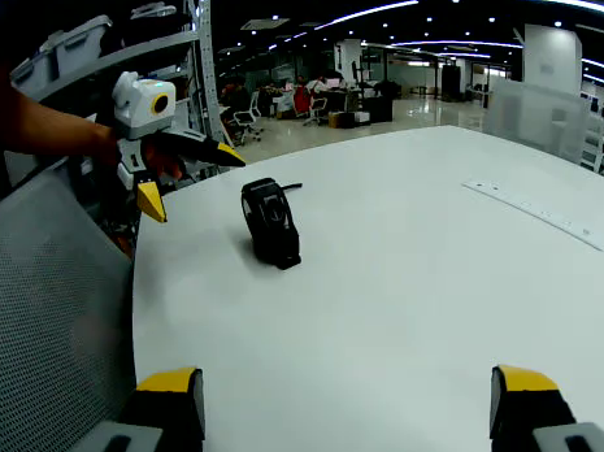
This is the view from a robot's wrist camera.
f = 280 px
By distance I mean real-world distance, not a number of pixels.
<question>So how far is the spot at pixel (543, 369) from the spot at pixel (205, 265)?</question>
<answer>0.390 meters</answer>
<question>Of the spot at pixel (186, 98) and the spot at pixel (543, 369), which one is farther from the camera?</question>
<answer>the spot at pixel (186, 98)</answer>
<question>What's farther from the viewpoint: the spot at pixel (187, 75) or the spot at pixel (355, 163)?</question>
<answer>the spot at pixel (187, 75)</answer>
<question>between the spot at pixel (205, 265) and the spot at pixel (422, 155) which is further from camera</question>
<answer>the spot at pixel (422, 155)</answer>
